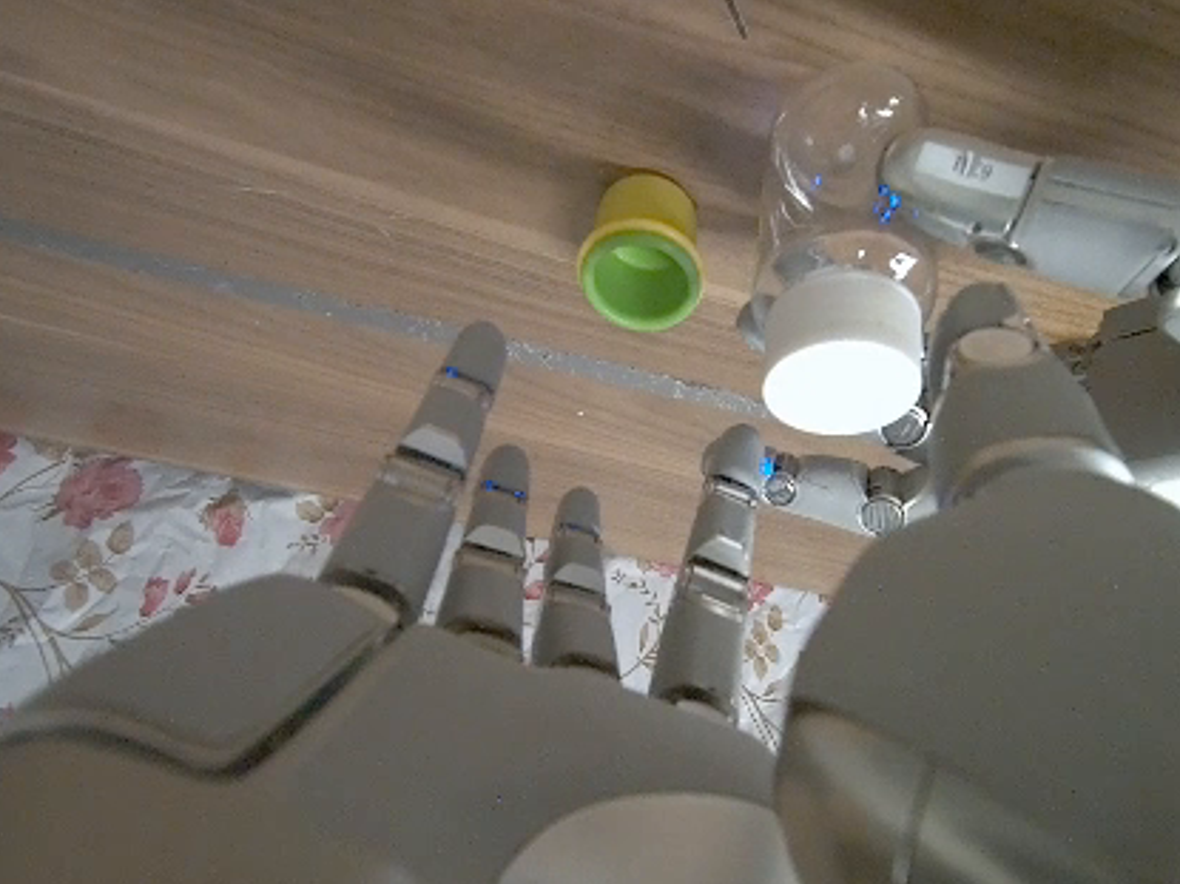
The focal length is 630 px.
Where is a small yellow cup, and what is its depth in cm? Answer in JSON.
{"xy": [635, 260], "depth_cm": 26.6}
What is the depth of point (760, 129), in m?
0.242
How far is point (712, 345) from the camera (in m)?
0.348
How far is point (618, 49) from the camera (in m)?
0.222
